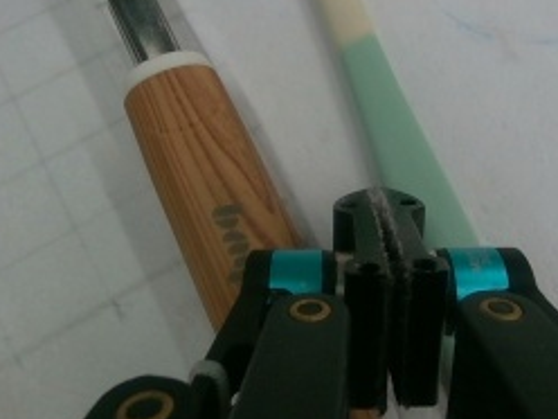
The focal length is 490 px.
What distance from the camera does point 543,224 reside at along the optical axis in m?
0.111

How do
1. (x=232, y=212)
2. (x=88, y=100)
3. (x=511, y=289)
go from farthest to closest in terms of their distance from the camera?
(x=88, y=100) → (x=232, y=212) → (x=511, y=289)

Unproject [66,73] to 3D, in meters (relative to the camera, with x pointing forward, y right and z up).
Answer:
(0.131, -0.054, 0.035)

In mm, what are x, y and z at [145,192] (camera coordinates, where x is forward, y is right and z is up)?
(121, -32, 4)

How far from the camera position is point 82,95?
129 millimetres

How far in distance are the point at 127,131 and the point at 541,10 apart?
0.370ft

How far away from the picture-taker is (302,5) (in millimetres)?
130

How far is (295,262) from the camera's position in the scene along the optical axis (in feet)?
0.270

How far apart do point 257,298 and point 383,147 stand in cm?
5.5

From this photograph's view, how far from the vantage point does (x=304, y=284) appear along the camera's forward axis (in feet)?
0.262

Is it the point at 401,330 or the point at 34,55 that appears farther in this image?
the point at 34,55

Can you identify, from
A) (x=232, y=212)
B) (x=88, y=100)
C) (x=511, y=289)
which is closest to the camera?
(x=511, y=289)

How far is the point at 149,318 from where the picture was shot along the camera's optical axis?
0.372 ft

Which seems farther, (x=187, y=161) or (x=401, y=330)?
(x=187, y=161)

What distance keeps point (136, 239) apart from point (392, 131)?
0.066 m

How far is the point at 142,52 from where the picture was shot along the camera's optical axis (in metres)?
0.125

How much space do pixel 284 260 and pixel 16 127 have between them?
3.36 inches

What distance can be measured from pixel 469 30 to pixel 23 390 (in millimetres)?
138

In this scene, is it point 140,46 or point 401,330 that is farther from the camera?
point 140,46

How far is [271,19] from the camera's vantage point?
0.130 metres

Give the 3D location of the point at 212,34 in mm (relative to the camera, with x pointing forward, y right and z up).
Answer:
(130, -17, 46)

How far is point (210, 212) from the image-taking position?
10.7 cm

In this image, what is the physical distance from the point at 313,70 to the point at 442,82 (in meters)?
0.033
